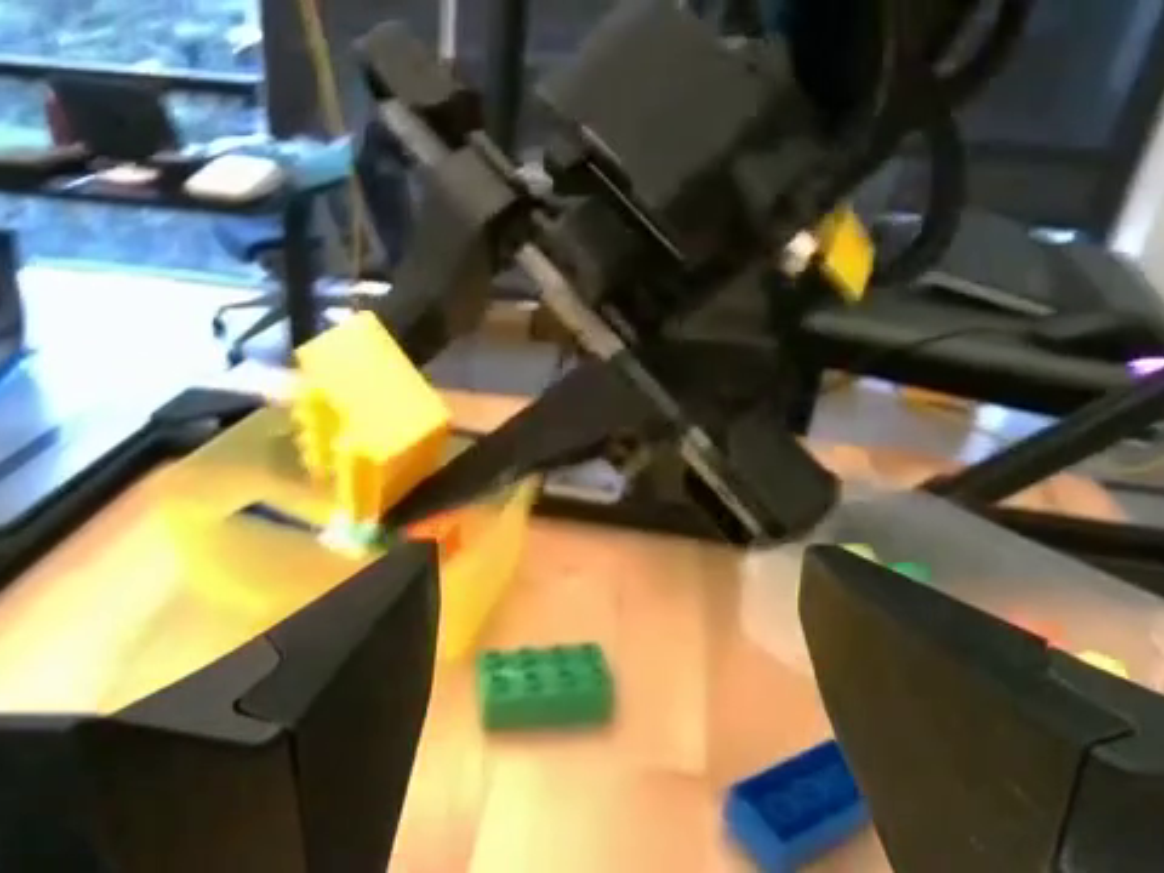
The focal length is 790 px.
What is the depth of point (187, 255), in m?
3.262
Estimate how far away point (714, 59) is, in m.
0.162
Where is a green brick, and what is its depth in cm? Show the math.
Position in the image: (549, 689)
Endpoints: (478, 692), (611, 682)
Apparent size = √((611 − 478)² + (692 − 682)²) = 133 px
Physical size ≈ 6.3 cm
Depth = focal length × physical size ÷ apparent size = 790 × 6.3 ÷ 133 = 37.4 cm
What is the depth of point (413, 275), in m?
0.218
